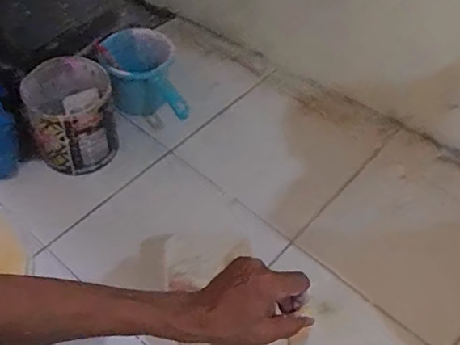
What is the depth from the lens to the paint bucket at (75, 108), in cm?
90.3
